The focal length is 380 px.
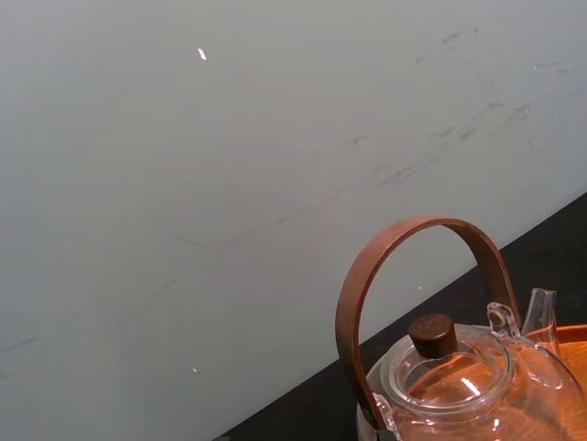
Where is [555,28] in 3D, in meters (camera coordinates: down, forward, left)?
(-0.228, 0.442, -0.310)

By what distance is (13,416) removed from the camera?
0.38 metres

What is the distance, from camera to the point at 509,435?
172 millimetres

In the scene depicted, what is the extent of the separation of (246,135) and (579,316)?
337 mm

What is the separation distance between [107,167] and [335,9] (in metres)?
0.27

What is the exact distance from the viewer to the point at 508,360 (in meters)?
0.19

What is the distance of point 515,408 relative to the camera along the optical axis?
17.8 cm

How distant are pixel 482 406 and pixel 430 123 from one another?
0.33 meters

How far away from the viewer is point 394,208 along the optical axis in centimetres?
43.4

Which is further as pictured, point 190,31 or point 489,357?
point 190,31

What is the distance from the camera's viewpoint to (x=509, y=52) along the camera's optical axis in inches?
17.09

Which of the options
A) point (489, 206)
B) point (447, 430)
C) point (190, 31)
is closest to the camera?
point (447, 430)

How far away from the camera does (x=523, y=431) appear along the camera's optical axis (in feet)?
0.56

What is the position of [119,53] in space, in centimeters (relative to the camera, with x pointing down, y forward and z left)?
(-15.2, 34.3, 15.8)

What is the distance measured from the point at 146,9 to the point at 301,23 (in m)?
0.14

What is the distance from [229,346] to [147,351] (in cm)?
8.6

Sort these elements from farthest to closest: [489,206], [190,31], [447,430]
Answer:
[489,206] → [190,31] → [447,430]

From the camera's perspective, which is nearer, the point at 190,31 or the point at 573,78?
the point at 190,31

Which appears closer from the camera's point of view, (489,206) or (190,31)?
(190,31)

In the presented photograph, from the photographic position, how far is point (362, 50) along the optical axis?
393 mm

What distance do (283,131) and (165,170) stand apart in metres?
0.12

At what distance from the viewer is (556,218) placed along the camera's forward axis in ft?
1.57

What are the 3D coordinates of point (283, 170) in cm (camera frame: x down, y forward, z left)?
(-5.3, 39.6, 1.0)
